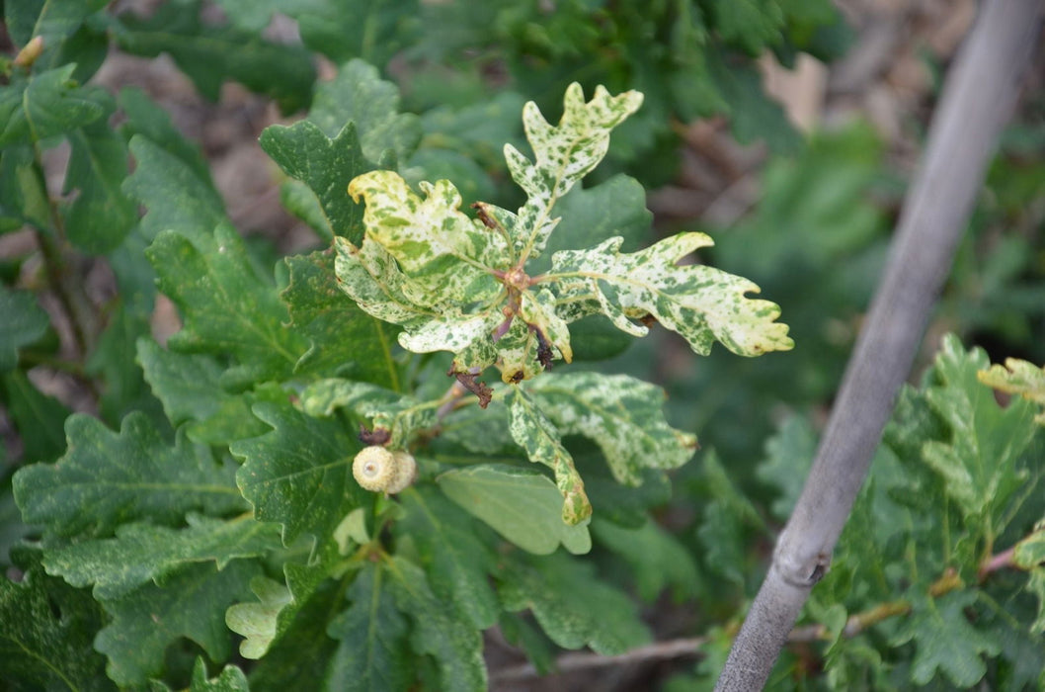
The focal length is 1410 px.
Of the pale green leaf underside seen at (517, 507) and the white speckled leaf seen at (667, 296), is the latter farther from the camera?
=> no
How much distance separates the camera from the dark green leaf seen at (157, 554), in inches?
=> 19.4 in or so.
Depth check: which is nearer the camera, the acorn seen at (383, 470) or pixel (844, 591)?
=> The acorn seen at (383, 470), by the look of it.
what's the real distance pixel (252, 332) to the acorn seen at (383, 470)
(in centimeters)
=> Roughly 7.8 cm.
